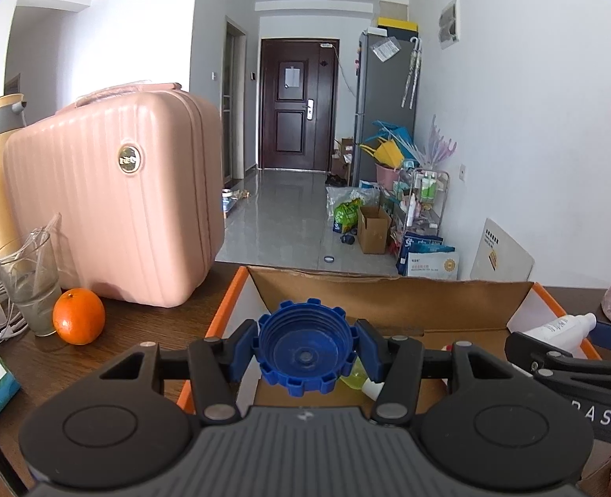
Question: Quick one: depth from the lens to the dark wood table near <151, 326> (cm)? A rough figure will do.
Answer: approx. 28 cm

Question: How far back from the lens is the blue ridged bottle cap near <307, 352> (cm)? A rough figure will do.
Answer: approx. 14 cm

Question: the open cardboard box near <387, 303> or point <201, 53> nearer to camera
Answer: the open cardboard box near <387, 303>

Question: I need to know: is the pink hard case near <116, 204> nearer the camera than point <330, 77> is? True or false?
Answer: true

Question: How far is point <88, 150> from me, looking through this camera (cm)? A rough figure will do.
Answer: approx. 21 cm

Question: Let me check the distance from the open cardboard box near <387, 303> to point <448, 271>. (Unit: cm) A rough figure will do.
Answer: approx. 134 cm

